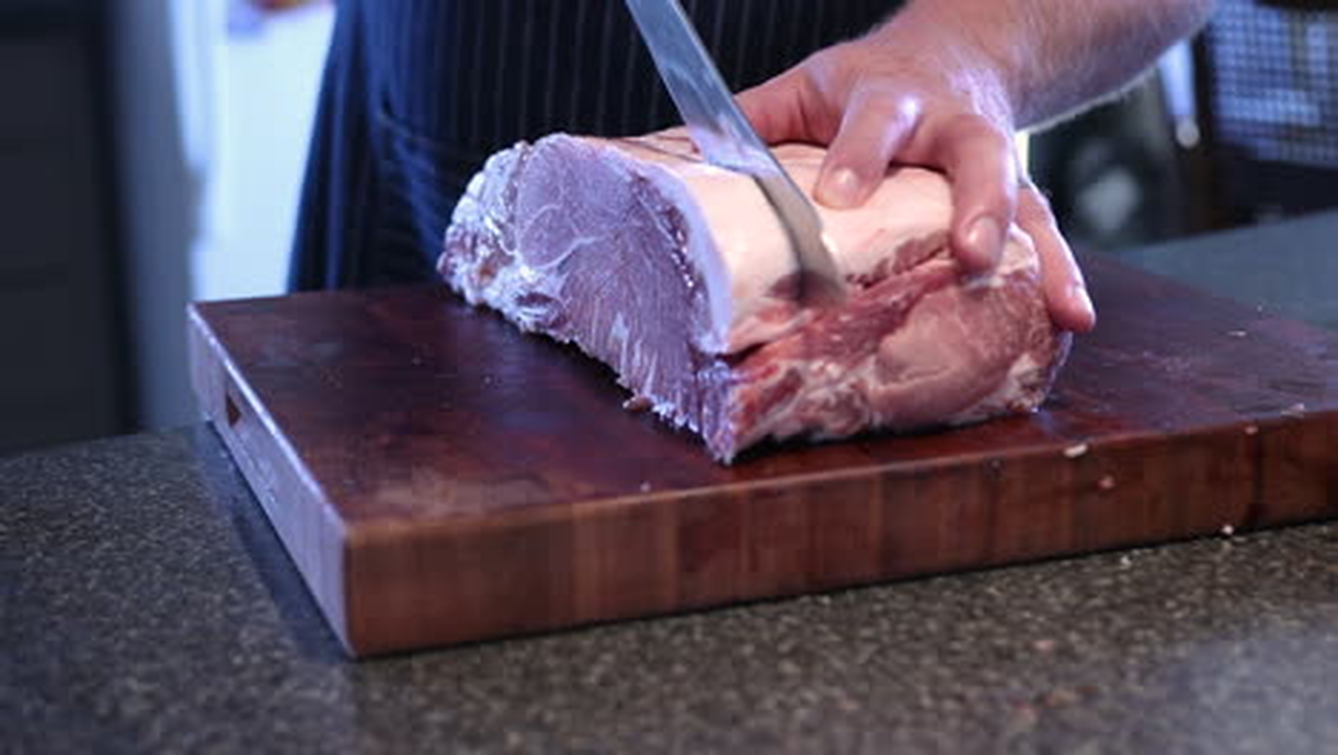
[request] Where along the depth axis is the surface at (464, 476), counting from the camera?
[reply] ~113.9cm
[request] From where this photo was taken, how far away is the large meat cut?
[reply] ~116.7cm
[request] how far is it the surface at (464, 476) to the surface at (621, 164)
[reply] ~19.7cm
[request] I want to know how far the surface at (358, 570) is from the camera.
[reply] ~108.3cm
